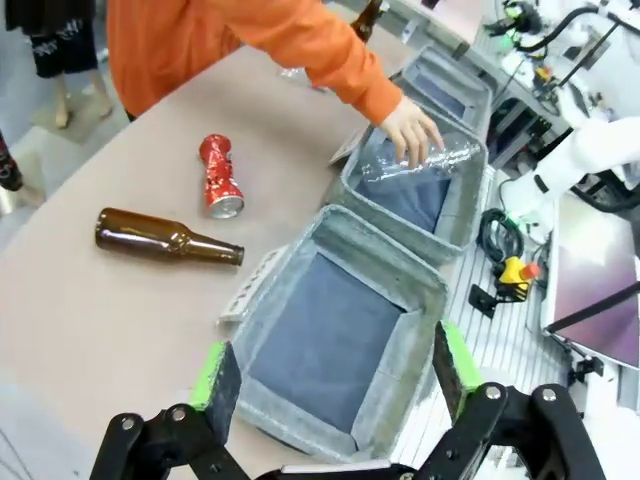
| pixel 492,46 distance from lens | 166.0 cm |
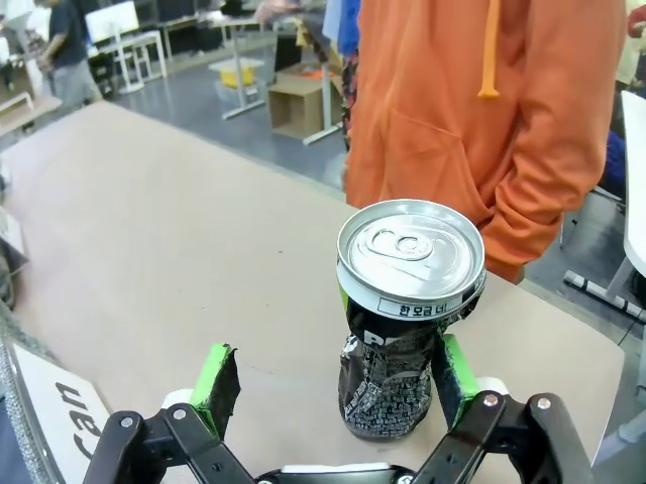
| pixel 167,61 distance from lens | 473.7 cm |
